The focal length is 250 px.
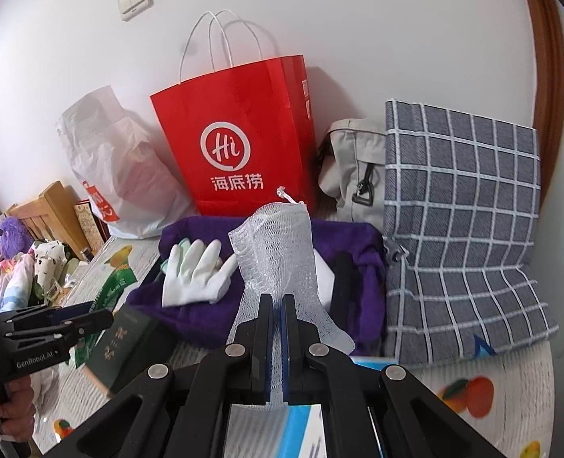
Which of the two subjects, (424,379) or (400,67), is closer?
(424,379)

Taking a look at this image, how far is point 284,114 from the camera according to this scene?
0.31 meters

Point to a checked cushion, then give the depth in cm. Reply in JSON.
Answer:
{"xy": [463, 214], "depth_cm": 25.3}

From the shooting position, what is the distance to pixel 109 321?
6.89 inches

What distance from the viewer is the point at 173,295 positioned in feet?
1.03

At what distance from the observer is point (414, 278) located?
272 millimetres

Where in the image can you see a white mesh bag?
[279, 254]

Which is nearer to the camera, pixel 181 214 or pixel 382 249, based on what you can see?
pixel 382 249

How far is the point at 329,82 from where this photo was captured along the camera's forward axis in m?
0.37

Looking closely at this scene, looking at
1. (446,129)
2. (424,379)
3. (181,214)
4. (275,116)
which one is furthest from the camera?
(181,214)

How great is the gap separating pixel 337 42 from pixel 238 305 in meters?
0.44

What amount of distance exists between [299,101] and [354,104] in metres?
0.12

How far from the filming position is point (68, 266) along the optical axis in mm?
854

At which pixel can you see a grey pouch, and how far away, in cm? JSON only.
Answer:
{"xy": [356, 166], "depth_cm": 35.0}

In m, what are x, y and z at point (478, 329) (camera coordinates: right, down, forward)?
(0.230, 0.113, 0.201)

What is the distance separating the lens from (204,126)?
342 millimetres

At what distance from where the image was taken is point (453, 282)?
265mm

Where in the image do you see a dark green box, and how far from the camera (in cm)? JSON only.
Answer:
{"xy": [127, 346], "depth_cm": 22.4}

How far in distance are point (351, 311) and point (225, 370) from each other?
8.62 inches

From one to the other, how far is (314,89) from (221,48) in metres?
0.19

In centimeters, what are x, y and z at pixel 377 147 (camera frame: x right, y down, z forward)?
(13.1, -11.3, 30.8)
